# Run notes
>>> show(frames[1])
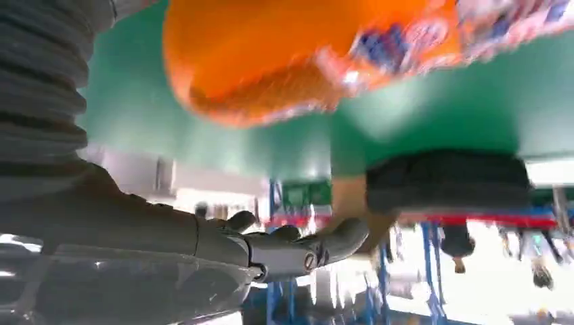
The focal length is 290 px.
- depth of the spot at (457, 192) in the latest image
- 19.1 inches
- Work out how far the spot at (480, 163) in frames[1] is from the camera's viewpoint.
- 19.4 inches
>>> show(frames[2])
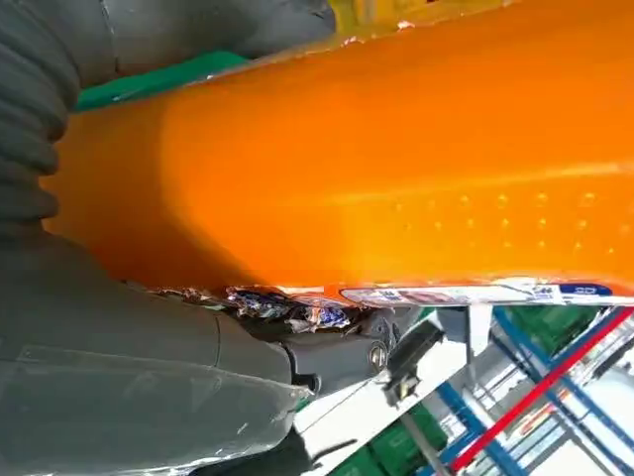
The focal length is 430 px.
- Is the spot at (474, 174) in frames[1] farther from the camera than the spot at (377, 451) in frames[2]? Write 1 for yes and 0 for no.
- 0
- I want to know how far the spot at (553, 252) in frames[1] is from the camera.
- 131.9 inches
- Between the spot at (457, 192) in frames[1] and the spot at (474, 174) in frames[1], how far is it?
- 1.6 inches
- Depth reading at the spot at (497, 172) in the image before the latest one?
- 19.3 inches
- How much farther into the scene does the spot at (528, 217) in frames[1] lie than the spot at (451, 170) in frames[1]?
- 60.6 inches
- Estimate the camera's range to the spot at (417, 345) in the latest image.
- 32.2 inches
